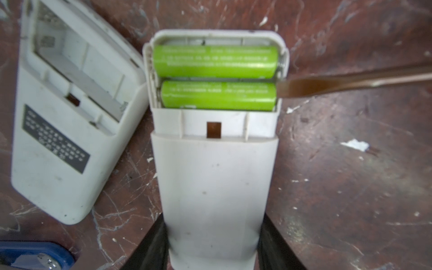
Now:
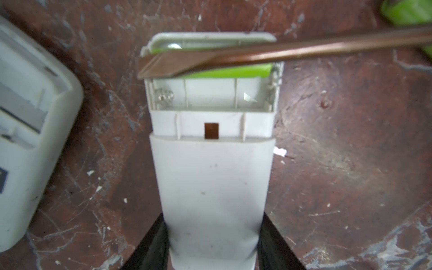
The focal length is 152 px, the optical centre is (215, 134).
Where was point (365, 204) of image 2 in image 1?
out of view
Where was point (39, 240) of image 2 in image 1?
[100, 218]
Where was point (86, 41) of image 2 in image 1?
[159, 28]
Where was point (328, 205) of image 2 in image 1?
[416, 214]
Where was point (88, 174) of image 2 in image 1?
[148, 161]
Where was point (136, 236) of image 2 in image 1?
hidden
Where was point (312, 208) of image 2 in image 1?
[393, 215]
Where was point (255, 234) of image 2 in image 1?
moved
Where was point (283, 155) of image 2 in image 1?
[363, 150]
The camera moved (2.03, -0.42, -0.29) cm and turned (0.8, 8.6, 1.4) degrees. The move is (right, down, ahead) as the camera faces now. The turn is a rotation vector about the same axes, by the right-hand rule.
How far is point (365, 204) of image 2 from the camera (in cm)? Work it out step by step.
Same point in image 1: out of view, so can't triangulate
Depth ≈ 9.1 cm
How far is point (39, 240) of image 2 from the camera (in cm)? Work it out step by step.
Same point in image 1: (100, 218)
Lens distortion: small, but non-square pixels can throw off triangulation
Depth ≈ 11.6 cm
